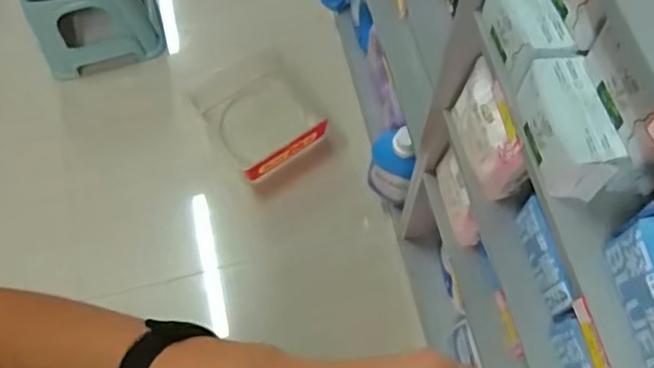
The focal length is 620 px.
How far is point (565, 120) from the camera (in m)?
0.590
